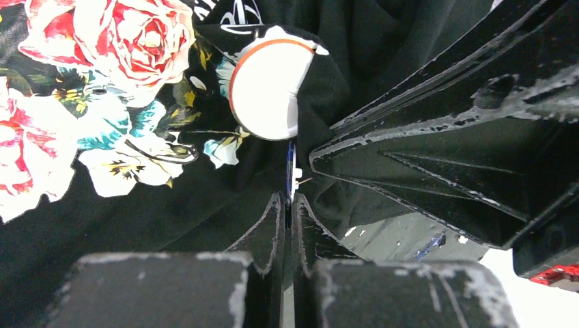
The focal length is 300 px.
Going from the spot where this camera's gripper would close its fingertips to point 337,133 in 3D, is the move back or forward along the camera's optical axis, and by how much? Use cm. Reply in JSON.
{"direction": "back", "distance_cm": 2.8}

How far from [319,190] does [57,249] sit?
0.14 metres

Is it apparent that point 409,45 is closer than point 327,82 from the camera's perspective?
No

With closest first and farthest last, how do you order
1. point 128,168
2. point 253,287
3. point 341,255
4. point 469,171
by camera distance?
point 253,287
point 341,255
point 469,171
point 128,168

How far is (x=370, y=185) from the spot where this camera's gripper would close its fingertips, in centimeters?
4.2

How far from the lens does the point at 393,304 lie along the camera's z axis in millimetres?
30

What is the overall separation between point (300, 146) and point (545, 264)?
0.09 m

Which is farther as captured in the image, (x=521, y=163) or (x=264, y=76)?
(x=264, y=76)

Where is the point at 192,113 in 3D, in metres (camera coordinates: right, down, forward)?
(-0.056, -0.028, 0.162)

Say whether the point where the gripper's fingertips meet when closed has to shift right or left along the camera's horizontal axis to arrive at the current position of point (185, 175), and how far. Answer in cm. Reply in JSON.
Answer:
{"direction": "left", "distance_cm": 5.7}

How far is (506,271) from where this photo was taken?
0.916ft

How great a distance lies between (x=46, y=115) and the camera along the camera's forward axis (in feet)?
0.45

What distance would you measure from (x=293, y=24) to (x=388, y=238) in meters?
0.16

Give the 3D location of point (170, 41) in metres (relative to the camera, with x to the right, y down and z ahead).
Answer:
(-0.066, -0.066, 0.157)

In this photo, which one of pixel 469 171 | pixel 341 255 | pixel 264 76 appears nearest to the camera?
pixel 341 255

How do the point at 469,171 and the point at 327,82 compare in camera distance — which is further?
the point at 327,82

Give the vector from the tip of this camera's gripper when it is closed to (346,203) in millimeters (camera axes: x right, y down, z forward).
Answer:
(36, 7, 45)

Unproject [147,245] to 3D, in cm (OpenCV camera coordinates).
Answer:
(-7.5, 4.1, 15.1)

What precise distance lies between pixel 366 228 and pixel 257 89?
0.453 feet

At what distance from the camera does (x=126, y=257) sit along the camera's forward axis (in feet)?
0.11

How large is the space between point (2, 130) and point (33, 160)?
0.02 meters

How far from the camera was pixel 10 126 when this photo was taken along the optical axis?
131mm

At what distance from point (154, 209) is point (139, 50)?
8.3 cm

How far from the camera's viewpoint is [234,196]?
161mm

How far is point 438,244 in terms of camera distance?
24.1 centimetres

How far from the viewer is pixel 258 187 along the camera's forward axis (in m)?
0.17

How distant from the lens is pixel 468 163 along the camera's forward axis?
0.322ft
